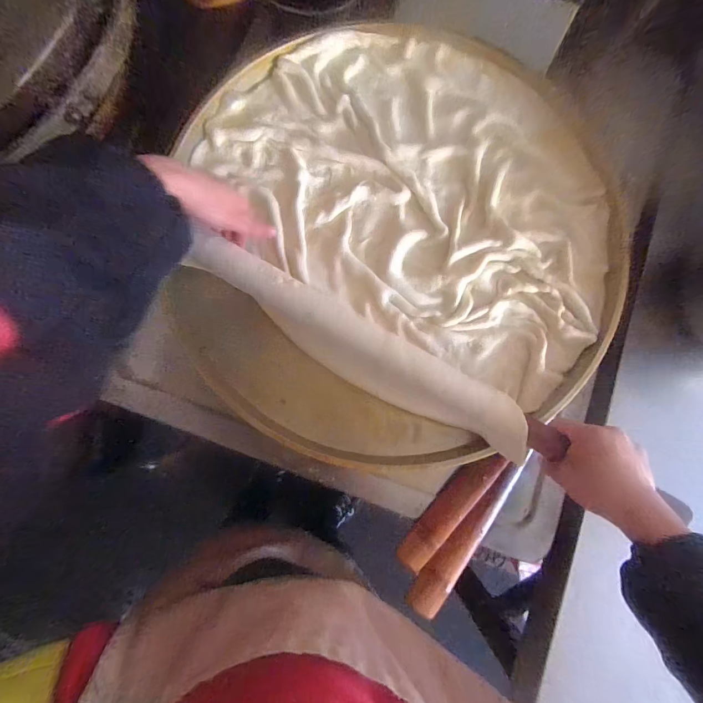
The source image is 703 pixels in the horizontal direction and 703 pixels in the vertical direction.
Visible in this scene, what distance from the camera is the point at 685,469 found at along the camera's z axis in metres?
0.608

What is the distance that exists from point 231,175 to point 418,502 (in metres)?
0.480

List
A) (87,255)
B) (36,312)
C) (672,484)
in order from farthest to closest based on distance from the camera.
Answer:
(672,484) > (87,255) > (36,312)

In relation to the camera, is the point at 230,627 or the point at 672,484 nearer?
the point at 230,627

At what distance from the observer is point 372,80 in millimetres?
469

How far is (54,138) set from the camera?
37.2 cm

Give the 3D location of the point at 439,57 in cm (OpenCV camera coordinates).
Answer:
(11.7, -39.1, 47.0)

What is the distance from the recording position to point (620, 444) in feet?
1.037

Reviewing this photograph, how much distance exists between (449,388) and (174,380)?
0.373m

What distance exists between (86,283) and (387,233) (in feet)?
1.206

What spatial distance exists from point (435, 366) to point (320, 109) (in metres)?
0.369

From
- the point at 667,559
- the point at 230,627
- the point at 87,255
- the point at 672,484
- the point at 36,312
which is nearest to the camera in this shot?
the point at 230,627

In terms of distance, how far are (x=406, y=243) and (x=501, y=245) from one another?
0.115m

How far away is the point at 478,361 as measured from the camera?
0.426 meters

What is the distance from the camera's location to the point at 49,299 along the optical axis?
0.387m

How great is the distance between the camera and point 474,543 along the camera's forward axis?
0.439 metres

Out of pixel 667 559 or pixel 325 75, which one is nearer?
pixel 667 559

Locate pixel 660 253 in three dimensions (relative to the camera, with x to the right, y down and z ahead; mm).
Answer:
(476, -152, 546)

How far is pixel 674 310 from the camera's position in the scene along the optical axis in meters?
0.516

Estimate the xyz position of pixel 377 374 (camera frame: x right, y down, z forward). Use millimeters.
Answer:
(27, 24, 370)

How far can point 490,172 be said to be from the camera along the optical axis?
45.0cm

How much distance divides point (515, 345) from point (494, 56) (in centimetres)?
39.9

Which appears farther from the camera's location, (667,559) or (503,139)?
(503,139)
